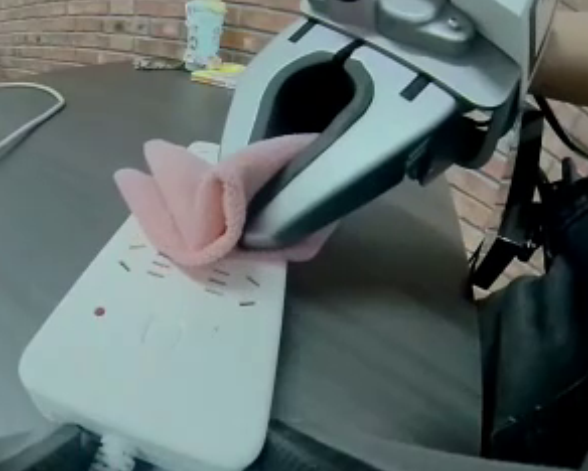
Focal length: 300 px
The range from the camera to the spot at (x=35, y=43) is 924 mm.
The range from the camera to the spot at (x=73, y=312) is 85 mm.
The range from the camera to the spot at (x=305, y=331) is 156 mm.
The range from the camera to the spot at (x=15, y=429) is 63 mm.
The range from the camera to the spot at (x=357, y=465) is 60 mm.
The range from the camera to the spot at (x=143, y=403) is 73 mm.
